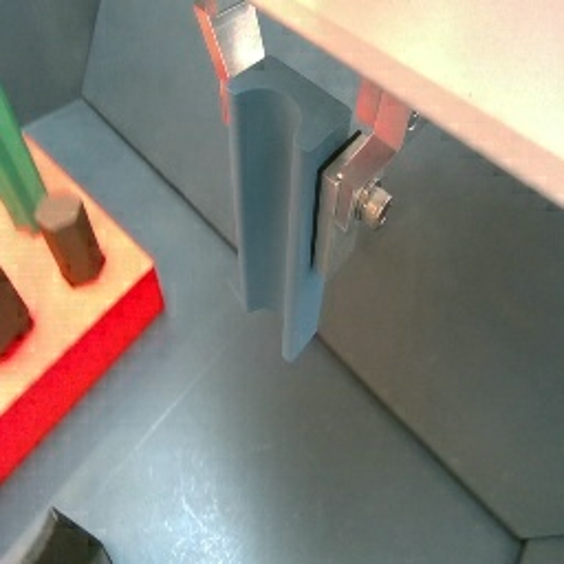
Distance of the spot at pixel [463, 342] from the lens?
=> approx. 0.263 m
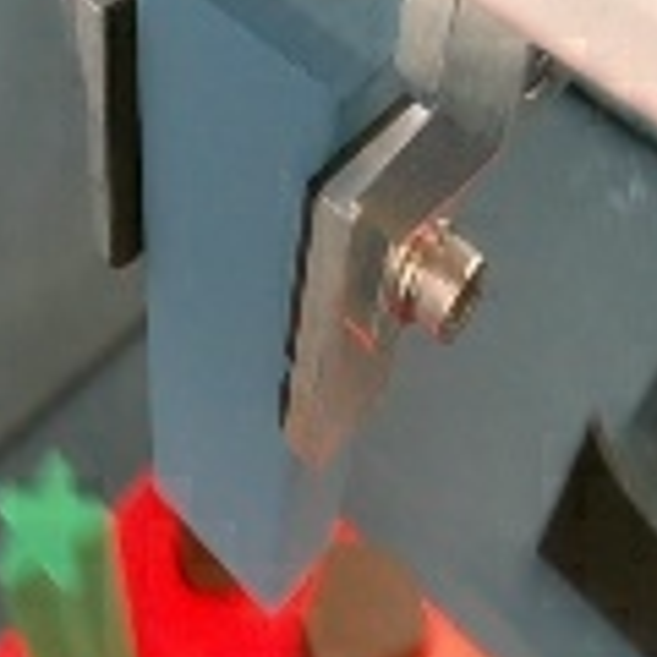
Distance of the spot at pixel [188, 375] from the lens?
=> approx. 0.171 m
